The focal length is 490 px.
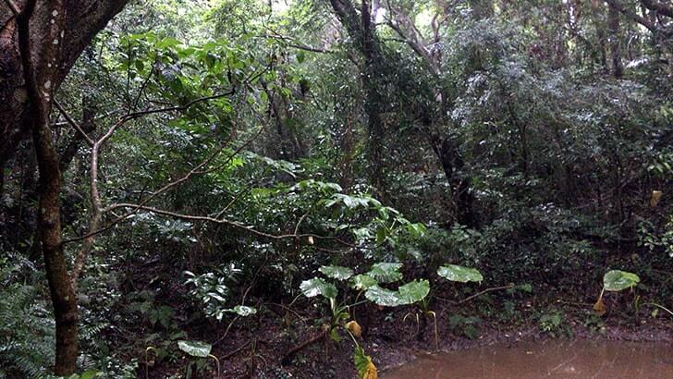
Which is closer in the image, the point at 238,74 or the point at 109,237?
the point at 238,74

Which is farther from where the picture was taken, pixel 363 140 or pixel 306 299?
pixel 363 140

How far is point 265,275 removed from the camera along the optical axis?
4660 millimetres

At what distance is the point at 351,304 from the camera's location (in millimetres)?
4551

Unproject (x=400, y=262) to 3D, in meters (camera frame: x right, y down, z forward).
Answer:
(0.65, 0.74, 4.98)

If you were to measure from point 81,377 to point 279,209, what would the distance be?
272 centimetres

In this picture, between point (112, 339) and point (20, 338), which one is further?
point (112, 339)

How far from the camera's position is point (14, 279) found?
3598 mm

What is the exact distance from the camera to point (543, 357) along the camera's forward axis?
465 centimetres

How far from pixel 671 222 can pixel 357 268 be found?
3.49 metres

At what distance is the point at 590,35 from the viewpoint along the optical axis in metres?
7.24

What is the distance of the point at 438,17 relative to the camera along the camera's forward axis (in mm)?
9367

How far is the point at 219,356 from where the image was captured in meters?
4.08

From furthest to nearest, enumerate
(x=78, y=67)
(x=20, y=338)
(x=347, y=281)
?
(x=347, y=281) → (x=78, y=67) → (x=20, y=338)

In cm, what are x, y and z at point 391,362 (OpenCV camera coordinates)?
(51, 161, 458)

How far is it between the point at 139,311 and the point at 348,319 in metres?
1.85

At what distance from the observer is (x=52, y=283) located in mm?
1942

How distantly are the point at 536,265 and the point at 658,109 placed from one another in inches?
88.2

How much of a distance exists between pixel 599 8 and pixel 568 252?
12.3ft

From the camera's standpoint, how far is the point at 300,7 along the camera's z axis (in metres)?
7.56

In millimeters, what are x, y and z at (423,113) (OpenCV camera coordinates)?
(1086, -948, 6129)

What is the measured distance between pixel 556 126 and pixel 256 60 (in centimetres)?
391

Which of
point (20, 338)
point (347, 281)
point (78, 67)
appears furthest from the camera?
point (347, 281)
